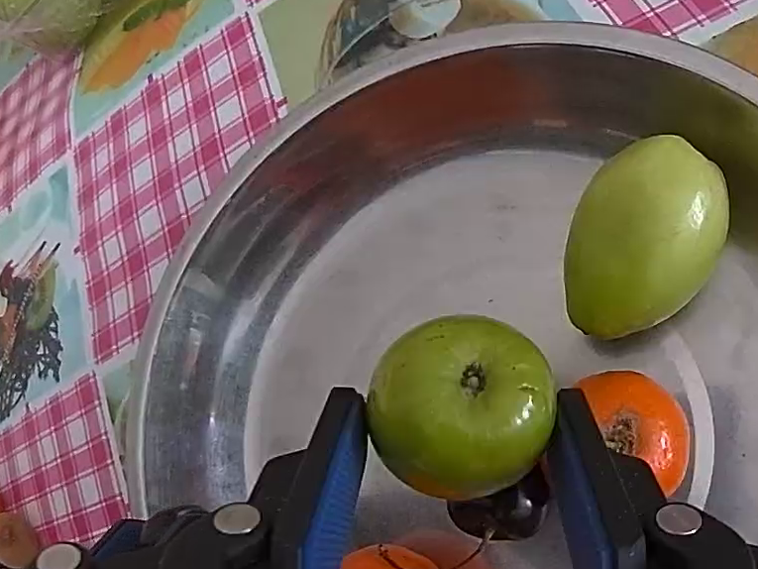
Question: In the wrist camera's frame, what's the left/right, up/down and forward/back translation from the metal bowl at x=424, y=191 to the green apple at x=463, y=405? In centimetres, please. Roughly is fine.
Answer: 1 cm to the right, then 4 cm down, then 10 cm back

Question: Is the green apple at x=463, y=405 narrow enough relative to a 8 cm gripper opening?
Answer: yes

